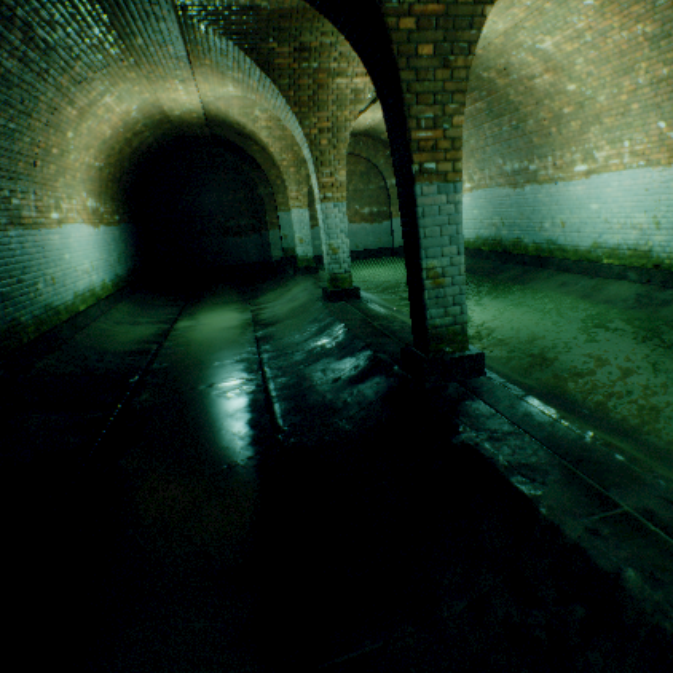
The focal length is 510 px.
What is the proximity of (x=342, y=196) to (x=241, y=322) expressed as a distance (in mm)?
3627

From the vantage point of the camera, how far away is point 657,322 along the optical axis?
685 cm

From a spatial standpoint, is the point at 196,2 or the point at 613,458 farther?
the point at 196,2

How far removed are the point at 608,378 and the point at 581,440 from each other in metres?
2.66

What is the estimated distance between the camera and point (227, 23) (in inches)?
269

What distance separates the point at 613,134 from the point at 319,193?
5201 mm

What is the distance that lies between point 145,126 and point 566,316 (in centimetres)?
1093

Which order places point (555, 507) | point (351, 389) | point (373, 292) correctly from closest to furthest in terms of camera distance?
1. point (555, 507)
2. point (351, 389)
3. point (373, 292)

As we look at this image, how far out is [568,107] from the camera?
8906mm

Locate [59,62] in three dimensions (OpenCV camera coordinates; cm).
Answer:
(-381, -383, 722)

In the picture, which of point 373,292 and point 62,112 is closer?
point 62,112

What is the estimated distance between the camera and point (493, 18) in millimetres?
7141

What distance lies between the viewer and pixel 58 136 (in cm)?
890

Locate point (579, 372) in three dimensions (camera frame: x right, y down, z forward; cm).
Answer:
(289, 41, 584)

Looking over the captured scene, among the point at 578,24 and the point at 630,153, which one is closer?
the point at 578,24

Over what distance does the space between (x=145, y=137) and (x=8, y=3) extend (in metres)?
8.78

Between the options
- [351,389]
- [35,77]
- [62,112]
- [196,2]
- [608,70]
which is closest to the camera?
[351,389]

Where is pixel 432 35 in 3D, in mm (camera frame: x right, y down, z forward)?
(782, -2419, 3886)

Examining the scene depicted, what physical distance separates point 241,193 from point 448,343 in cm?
1539

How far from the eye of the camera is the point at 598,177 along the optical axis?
8798 millimetres

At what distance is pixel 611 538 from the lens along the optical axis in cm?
239

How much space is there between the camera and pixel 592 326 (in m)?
7.57

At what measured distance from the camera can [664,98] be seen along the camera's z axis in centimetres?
697
